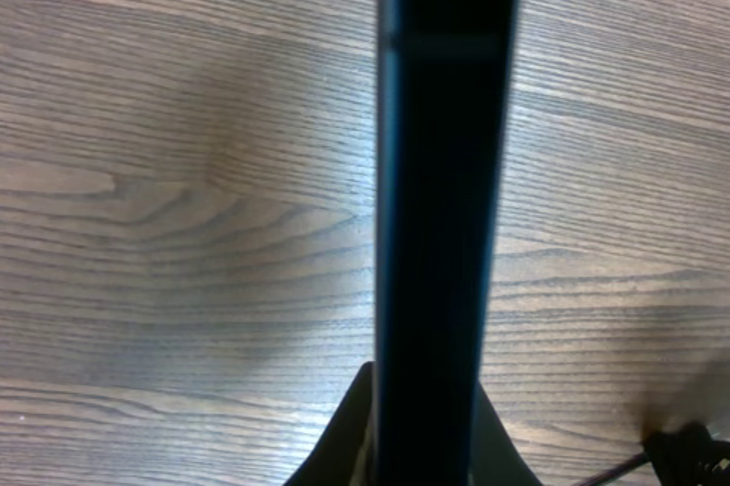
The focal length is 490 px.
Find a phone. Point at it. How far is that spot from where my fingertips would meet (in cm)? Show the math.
Where the fingertips would meet: pixel (394, 389), depth ≈ 9.5 cm
Phone: pixel (435, 200), depth ≈ 4.7 cm
Forward = object depth - fingertip depth = 4.7 - 9.5 = -4.8 cm
Right of the fingertips ≈ 0.4 cm
Down from the fingertips ≈ -3.5 cm
Total distance = √(forward² + right² + down²) = √((-4.8)² + 0.4² + (-3.5)²) = 6.0 cm
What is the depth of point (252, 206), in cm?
27.7
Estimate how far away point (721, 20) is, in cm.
30.5
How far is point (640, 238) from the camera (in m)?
0.319
